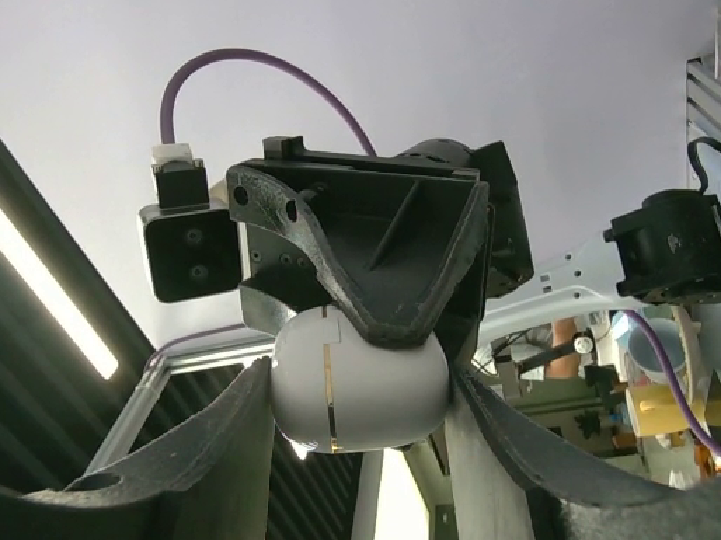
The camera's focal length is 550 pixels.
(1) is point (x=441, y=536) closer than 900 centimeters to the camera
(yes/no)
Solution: Yes
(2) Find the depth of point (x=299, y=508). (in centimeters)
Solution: 394.3
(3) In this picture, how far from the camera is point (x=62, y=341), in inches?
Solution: 91.0
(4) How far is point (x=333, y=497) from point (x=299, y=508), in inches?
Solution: 16.5
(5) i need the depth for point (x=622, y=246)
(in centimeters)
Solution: 43.9
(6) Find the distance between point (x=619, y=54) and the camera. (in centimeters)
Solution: 65.0
